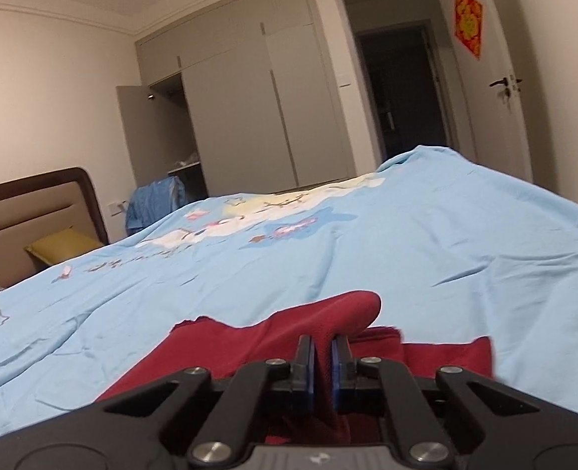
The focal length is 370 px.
Operator: How far does the camera sit from the spot at (45, 236) in m?
Robot: 1.84m
Operator: Find the grey wardrobe. Give the pixel, then the depth in m.
Robot: (237, 109), 3.03m
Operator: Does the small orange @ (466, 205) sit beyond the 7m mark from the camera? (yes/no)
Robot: not found
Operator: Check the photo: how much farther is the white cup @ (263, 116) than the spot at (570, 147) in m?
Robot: not visible
